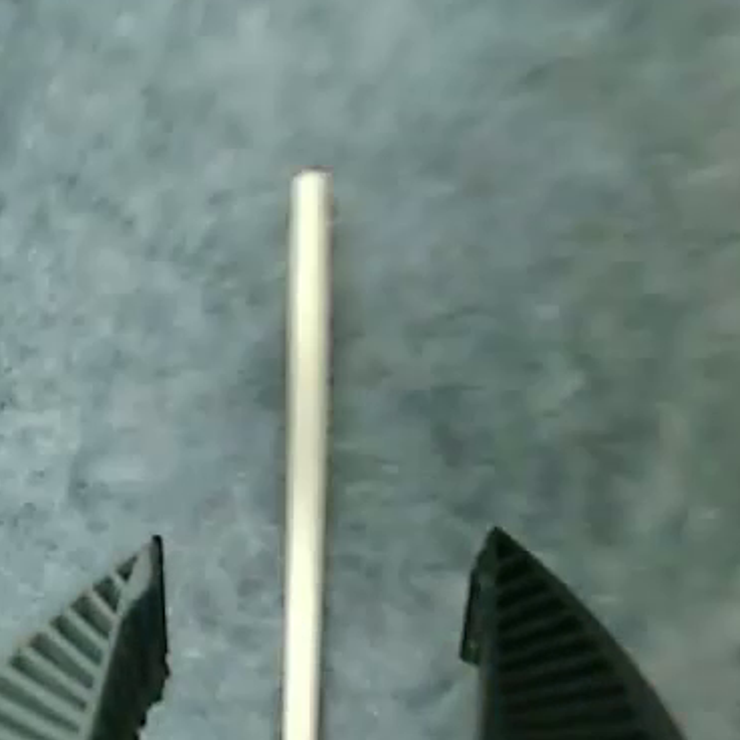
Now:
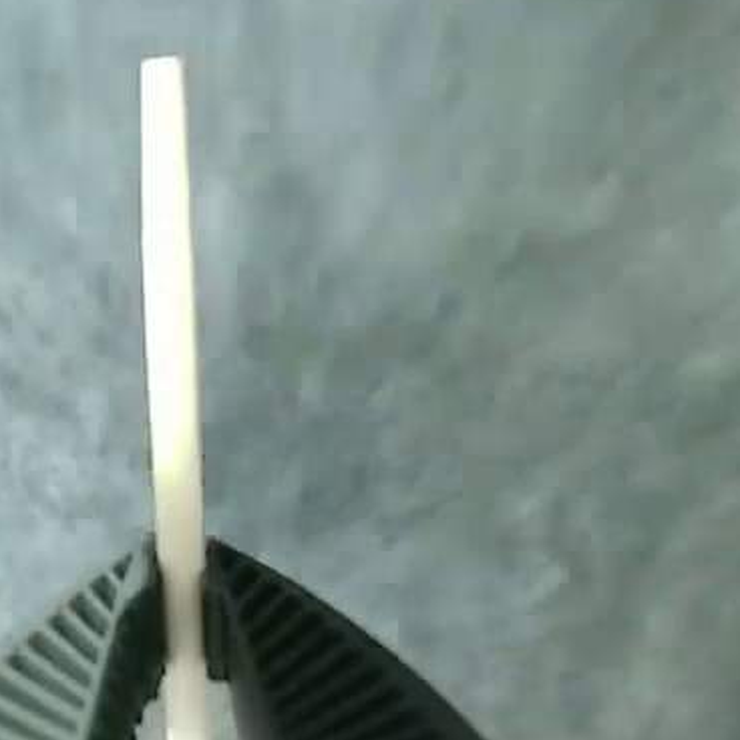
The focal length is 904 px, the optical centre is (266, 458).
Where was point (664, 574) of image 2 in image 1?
[694, 368]
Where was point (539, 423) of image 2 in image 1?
[576, 215]
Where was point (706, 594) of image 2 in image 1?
[734, 389]
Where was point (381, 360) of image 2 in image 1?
[424, 150]
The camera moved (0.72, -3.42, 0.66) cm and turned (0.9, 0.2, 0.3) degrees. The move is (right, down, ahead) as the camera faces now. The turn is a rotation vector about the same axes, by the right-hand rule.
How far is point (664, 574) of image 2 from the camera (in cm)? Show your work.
Same point in image 1: (694, 368)
Lens distortion: small
With the camera's turn undone = (694, 368) rotated by (-0.9, -0.2, -0.3) degrees = (689, 380)
Disparity in y = 380 - 574 = -194 px
Pixels from centre = 380 - 458 = -78 px
Depth = (focal length * move down - pixels from centre * move ahead) / disparity = (904 * (-3.42) - (-78) * 0.66) / (-194) = (-3091.68 - (-51.48)) / (-194) = -3040.2 / (-194) = 15.7 cm
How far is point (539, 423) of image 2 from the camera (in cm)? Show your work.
Same point in image 1: (576, 215)
Lens distortion: small
With the camera's turn undone = (576, 215) rotated by (-0.9, -0.2, -0.3) degrees = (570, 229)
Disparity in y = 229 - 423 = -194 px
Pixels from centre = 229 - 458 = -229 px
Depth = (focal length * move down - pixels from centre * move ahead) / disparity = (904 * (-3.42) - (-229) * 0.66) / (-194) = (-3091.68 - (-151.14)) / (-194) = -2940.54 / (-194) = 15.2 cm
